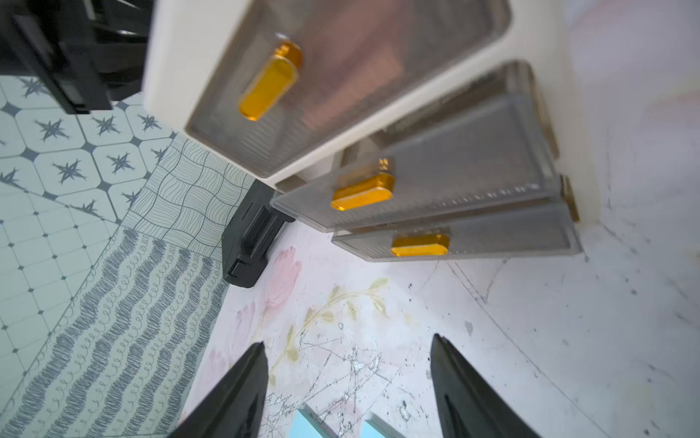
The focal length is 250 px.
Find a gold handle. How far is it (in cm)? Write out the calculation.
Pixel: (416, 245)
Edge pixels: (392, 246), (449, 244)
Apparent size = sqrt((449 - 392)^2 + (246 - 244)^2) = 57 px
True size: about 4.5 cm
Distance = focal length * true size / apparent size = 250 * 4.5 / 57 = 19.7 cm
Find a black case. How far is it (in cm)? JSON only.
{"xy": [251, 230], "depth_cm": 50.7}
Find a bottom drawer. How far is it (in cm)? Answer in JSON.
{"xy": [526, 231], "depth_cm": 15.5}
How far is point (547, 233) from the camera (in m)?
0.15
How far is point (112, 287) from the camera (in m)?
0.51
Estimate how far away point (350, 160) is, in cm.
15.0
